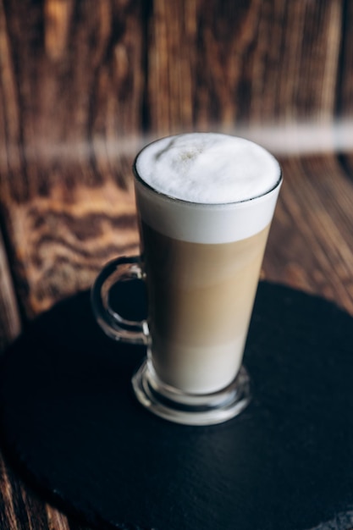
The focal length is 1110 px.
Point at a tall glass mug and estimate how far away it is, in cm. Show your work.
Location: (194, 273)
Edge pixels: (179, 420), (209, 133)
Span in the image = √((209 − 179)² + (420 − 133)²) = 289 px
Real span ≈ 15.7 cm
Depth = focal length × real span / span in the image = 1110 × 15.7 / 289 = 60.3 cm
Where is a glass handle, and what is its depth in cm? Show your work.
Location: (105, 307)
Edge pixels: (113, 260), (122, 340)
Span in the image = √((122 − 113)² + (340 − 260)²) = 81 px
Real span ≈ 4.7 cm
Depth = focal length × real span / span in the image = 1110 × 4.7 / 81 = 64.4 cm
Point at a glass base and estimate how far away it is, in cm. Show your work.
Location: (190, 402)
Edge pixels: (135, 393), (247, 404)
Span in the image = √((247 − 135)² + (404 − 393)²) = 113 px
Real span ≈ 6.7 cm
Depth = focal length × real span / span in the image = 1110 × 6.7 / 113 = 65.8 cm
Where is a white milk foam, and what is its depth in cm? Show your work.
Location: (206, 187)
Edge pixels: (135, 184), (278, 190)
Span in the image = √((278 − 135)² + (190 − 184)²) = 143 px
Real span ≈ 7.4 cm
Depth = focal length × real span / span in the image = 1110 × 7.4 / 143 = 57.4 cm
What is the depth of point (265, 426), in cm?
63.2
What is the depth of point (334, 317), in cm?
71.8
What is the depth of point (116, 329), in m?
0.652
